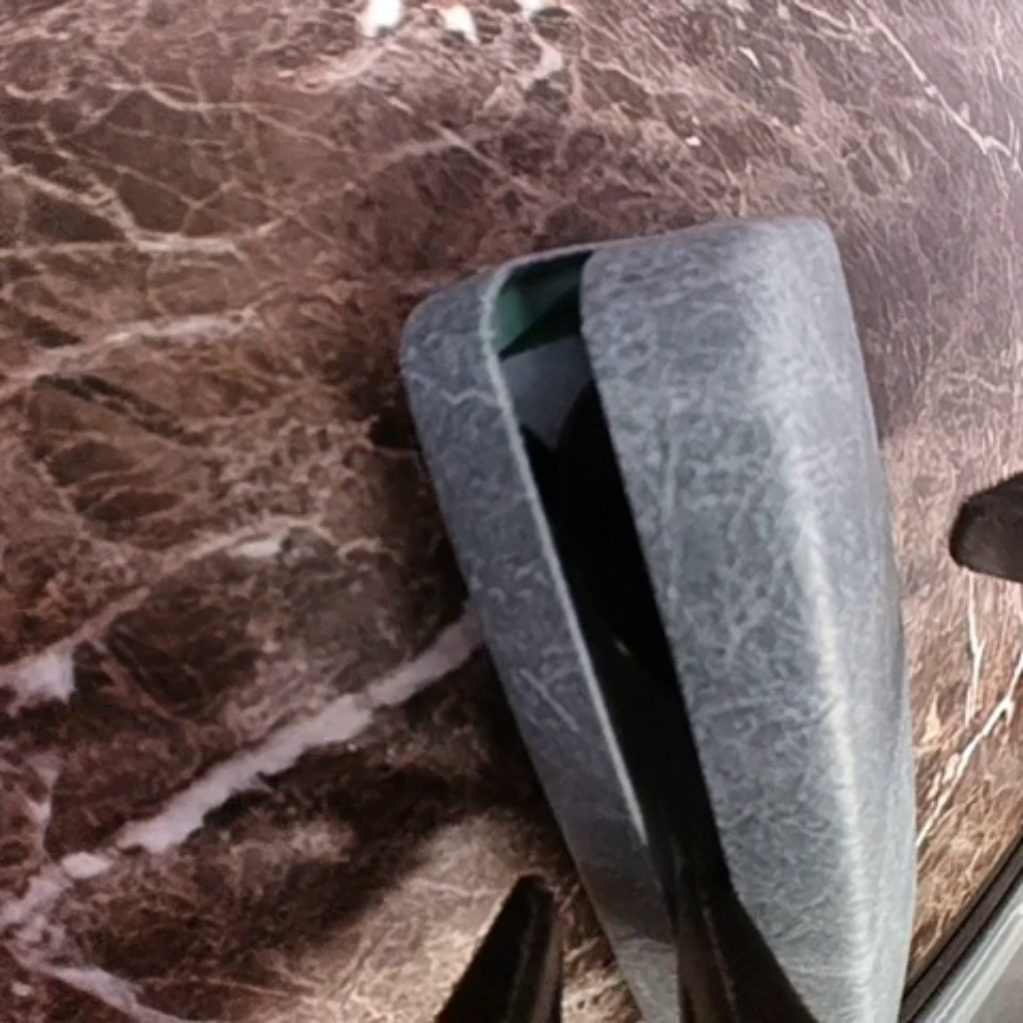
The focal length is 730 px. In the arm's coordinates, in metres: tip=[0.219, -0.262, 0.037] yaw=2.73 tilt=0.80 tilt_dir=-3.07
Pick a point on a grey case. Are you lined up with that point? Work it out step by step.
Grey case: at (719, 352)
Spot straight below the gripper: (615, 898)
Gap right in the picture ≈ -0.014 m (measured parallel to the ground, though from here the point appears right of the landing spot)
Gap up in the picture ≈ 0.069 m
Picture right, in the arm's axes = (cos(yaw), sin(yaw)) = (cos(2.73), sin(2.73)) = (-0.916, 0.400)
Picture up, in the arm's axes = (-sin(yaw), cos(yaw)) = (-0.400, -0.916)
Move = gap right × picture right + gap up × picture up = -0.014 × (-0.916, 0.400) + 0.069 × (-0.400, -0.916) = (-0.015, -0.069) m
Target = tip + move = (0.219, -0.262) + (-0.015, -0.069) = (0.204, -0.331) m
Length of the move = √((-0.015)² + (-0.069)²) = 0.071 m
Lined up (within 0.02 m)? 0.071 ≥ 0.02, so no
